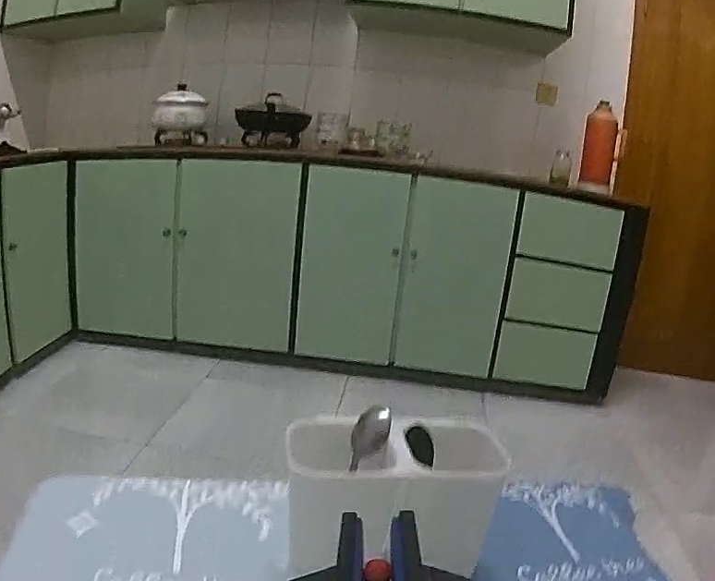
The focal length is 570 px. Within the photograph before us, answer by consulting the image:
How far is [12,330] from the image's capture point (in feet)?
5.656

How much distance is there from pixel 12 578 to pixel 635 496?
62.40 inches

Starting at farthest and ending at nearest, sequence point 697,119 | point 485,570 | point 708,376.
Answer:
point 708,376 > point 697,119 > point 485,570

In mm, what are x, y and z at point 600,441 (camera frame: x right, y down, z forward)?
(832, 493, 1756)

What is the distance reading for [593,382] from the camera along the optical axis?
6.513ft

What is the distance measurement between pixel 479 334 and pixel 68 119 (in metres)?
2.206

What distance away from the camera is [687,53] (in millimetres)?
2126

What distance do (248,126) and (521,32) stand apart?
1091 mm

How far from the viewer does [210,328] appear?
82.95 inches

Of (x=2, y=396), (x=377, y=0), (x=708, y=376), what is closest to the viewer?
(x=2, y=396)

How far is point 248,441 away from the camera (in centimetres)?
156.7

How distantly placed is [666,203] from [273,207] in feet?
5.694

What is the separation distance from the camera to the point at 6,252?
65.22 inches

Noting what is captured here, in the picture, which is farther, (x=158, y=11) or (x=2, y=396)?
(x=158, y=11)

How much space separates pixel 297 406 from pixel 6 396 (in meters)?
1.018

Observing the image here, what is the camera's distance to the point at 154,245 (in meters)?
2.047

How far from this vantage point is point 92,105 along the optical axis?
2477 mm

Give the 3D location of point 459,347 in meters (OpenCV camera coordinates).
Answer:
(0.367, 0.203, 2.014)

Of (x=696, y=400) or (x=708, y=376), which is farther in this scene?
(x=708, y=376)

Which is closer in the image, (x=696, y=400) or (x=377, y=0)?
(x=377, y=0)

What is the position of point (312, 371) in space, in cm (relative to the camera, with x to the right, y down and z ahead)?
(-16.7, 30.1, 209.4)

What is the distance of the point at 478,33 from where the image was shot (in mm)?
2065

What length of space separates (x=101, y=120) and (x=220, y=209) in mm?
1063
